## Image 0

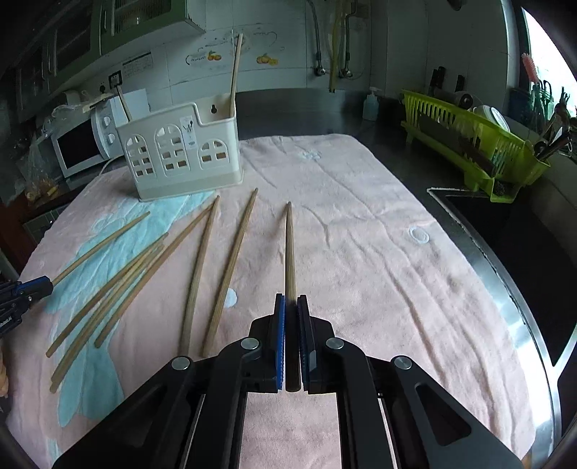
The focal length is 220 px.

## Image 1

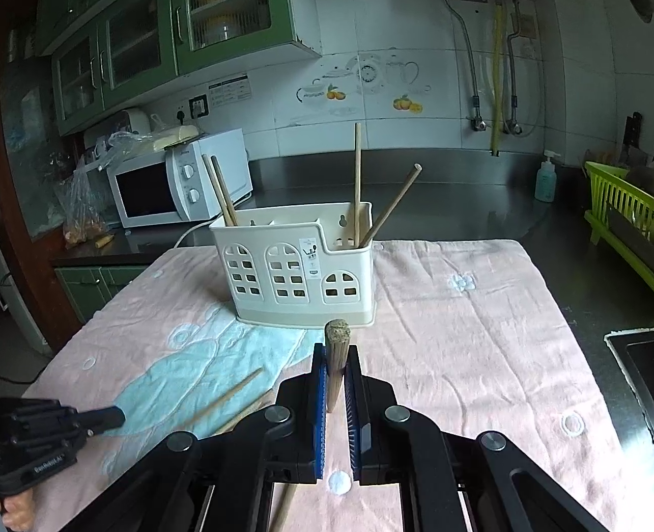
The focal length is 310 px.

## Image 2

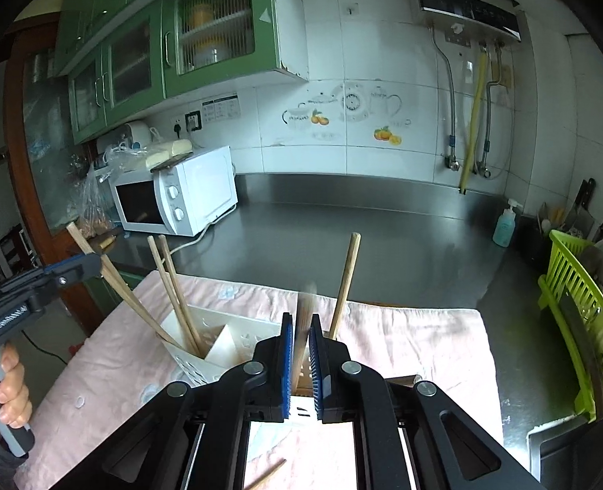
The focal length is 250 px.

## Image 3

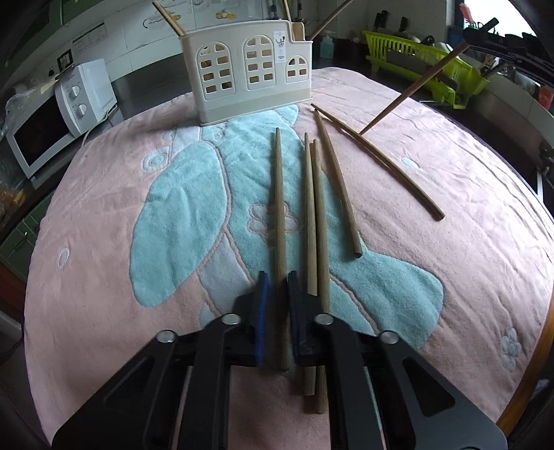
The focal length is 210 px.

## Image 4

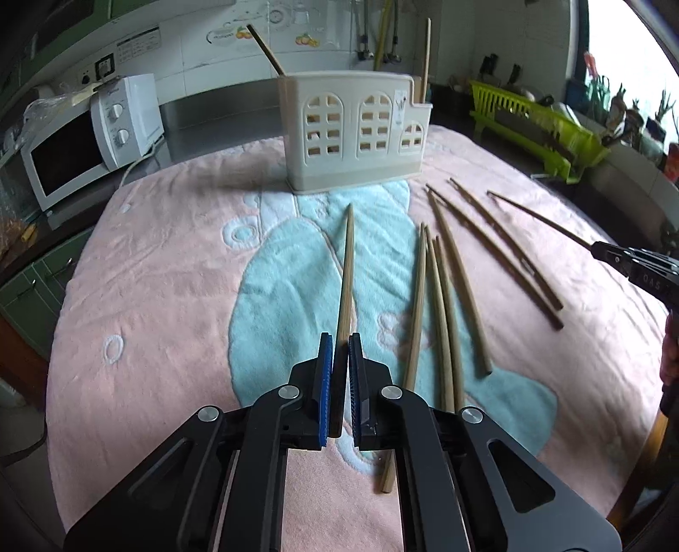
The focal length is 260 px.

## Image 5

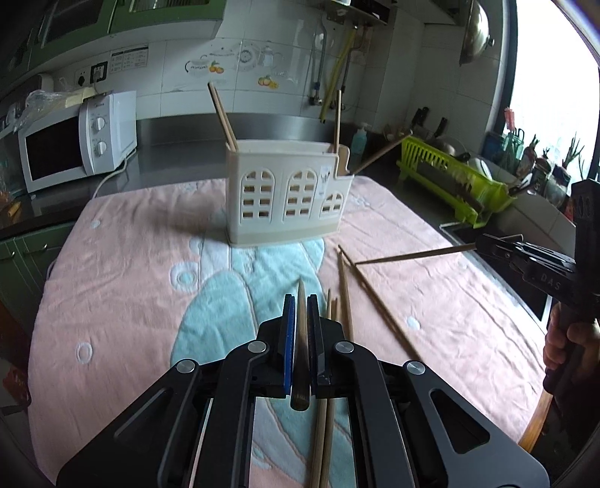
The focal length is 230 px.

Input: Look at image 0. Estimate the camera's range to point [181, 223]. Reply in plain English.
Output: Its depth is about 27.0 cm.
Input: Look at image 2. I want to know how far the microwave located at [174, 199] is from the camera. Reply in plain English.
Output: Approximately 67.6 cm.
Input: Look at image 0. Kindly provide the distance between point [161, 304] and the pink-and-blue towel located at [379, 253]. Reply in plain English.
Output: Just about 22.5 cm.
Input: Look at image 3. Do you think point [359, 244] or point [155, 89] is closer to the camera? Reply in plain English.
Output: Point [359, 244].
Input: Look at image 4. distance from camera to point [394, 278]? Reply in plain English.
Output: About 21.1 cm.
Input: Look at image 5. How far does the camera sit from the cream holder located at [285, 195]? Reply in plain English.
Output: The cream holder located at [285, 195] sits about 31.0 cm away.
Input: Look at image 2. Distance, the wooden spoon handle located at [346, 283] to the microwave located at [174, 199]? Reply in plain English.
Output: They're about 66.0 cm apart.
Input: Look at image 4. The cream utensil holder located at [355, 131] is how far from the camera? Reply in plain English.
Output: 26.4 cm.
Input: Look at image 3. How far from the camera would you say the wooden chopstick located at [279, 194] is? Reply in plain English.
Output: The camera is 17.1 cm from the wooden chopstick located at [279, 194].
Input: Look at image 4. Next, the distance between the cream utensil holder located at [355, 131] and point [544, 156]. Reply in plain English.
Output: Approximately 62.6 cm.
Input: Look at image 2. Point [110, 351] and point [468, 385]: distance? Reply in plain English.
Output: ~64.4 cm
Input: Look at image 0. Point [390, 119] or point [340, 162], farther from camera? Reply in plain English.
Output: Point [390, 119] is further.
